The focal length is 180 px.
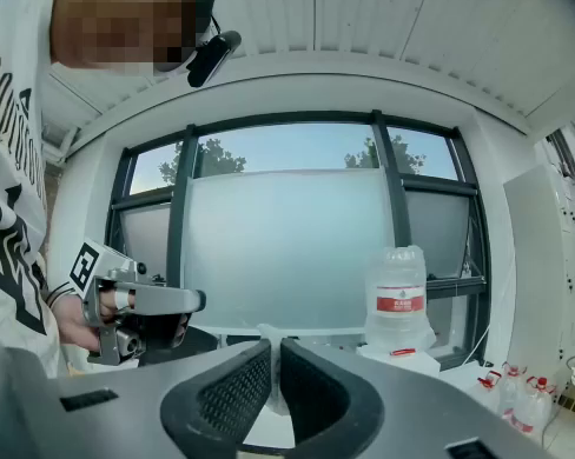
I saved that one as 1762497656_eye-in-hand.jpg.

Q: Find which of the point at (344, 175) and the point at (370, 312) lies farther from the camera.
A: point at (344, 175)
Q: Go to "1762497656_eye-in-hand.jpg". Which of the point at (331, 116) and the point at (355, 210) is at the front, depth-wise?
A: point at (355, 210)
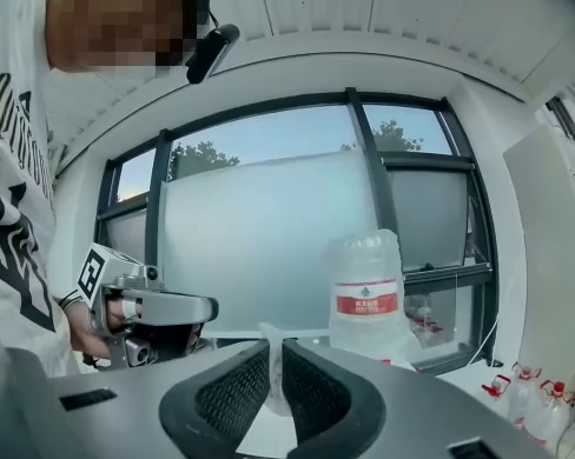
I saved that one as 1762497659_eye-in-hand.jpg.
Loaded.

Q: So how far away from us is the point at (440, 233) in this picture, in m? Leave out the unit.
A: 1.11
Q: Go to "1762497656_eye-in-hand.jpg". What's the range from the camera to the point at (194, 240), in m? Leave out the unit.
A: 1.38
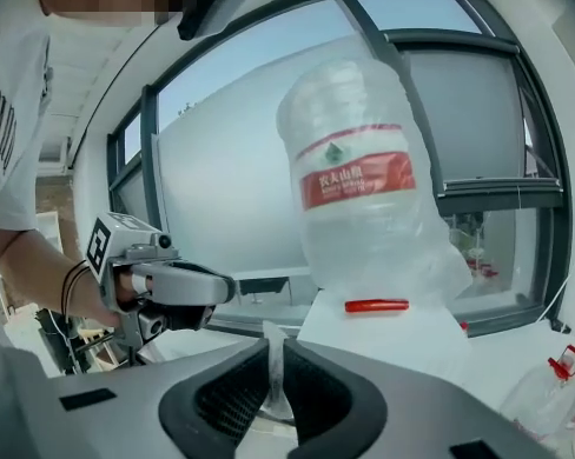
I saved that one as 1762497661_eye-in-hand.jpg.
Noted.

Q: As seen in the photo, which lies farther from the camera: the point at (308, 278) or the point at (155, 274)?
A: point at (308, 278)
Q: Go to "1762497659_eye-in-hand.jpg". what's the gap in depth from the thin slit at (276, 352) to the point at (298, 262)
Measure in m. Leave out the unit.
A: 1.06
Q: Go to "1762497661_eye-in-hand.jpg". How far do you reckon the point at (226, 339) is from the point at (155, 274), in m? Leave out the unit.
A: 1.39
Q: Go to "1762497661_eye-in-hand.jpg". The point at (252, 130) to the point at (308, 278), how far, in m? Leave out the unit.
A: 1.04
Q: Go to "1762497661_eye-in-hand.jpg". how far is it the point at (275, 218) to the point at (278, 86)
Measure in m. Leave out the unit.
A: 0.91
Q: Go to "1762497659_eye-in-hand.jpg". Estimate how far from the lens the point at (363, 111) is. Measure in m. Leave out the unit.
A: 1.24
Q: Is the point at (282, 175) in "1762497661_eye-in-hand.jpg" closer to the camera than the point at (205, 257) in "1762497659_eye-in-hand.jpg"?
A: Yes
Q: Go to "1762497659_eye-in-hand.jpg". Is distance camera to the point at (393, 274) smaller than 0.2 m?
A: No
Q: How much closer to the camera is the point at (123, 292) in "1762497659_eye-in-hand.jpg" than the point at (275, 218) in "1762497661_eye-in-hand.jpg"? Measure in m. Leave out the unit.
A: 0.94
